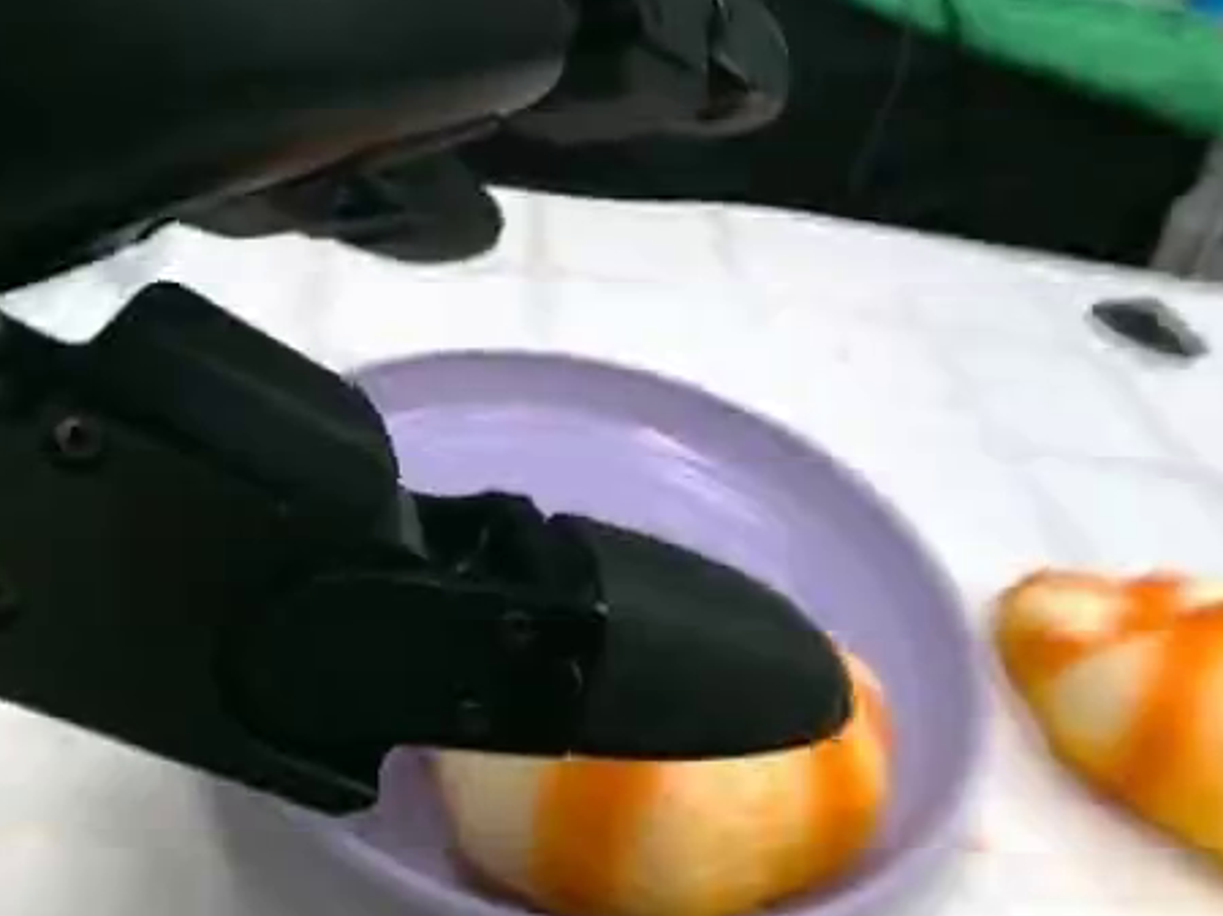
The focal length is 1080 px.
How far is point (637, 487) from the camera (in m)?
0.34
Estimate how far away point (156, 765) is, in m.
0.23
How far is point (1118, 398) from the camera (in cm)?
47.5
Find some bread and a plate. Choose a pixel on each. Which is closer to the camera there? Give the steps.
Bread: at (653, 819), depth ≈ 19.4 cm
Plate: at (626, 466), depth ≈ 34.3 cm
Comparison: 19.4 < 34.3
Closer: bread
